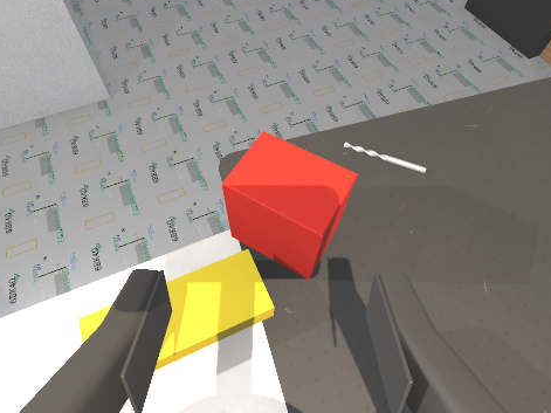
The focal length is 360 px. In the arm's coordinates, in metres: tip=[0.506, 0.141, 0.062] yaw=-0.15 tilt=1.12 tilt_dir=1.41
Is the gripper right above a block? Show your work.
Block: at (206, 307)
Where the gripper would land if lowered vertically: (267, 328)
Error right in the picture ~ -0.028 m
Error up in the picture ~ 0.006 m
Picture right, in the arm's axes = (cos(yaw), sin(yaw)) = (cos(-0.15), sin(-0.15)) = (0.989, -0.149)
Picture up, in the arm's axes = (-sin(yaw), cos(yaw)) = (0.149, 0.989)
Move = error right * picture right + error up * picture up = -0.028 * (0.989, -0.149) + 0.006 * (0.149, 0.989) = (-0.027, 0.010) m
Target = tip + move = (0.506, 0.141) + (-0.027, 0.010) = (0.479, 0.151) m
Length of the move = sqrt((-0.027)**2 + 0.010**2) = 0.029 m
Lined up (within 0.02 m)? 0.029 >= 0.02, so no
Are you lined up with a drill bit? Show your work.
Drill bit: at (387, 158)
Where the gripper would land if lowered vertically: (267, 328)
Error right in the picture ~ 0.074 m
Error up in the picture ~ 0.102 m
Picture right, in the arm's axes = (cos(yaw), sin(yaw)) = (cos(-0.15), sin(-0.15)) = (0.989, -0.149)
Picture up, in the arm's axes = (-sin(yaw), cos(yaw)) = (0.149, 0.989)
Move = error right * picture right + error up * picture up = 0.074 * (0.989, -0.149) + 0.102 * (0.149, 0.989) = (0.088, 0.090) m
Target = tip + move = (0.506, 0.141) + (0.088, 0.090) = (0.594, 0.231) m
Length of the move = sqrt(0.088**2 + 0.090**2) = 0.126 m
Lined up (within 0.02 m)? 0.126 >= 0.02, so no
